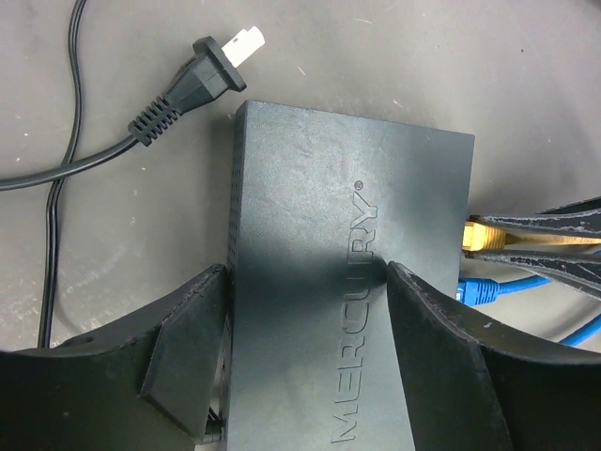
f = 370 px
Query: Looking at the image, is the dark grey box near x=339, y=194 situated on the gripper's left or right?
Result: right
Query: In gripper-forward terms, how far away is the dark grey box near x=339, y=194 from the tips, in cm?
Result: The dark grey box near x=339, y=194: 1.6 centimetres.
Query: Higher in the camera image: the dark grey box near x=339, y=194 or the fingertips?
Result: In the camera image, the dark grey box near x=339, y=194 appears higher than the fingertips.
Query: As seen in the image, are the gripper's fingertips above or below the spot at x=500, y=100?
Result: The gripper's fingertips appear below the spot at x=500, y=100 in the image.
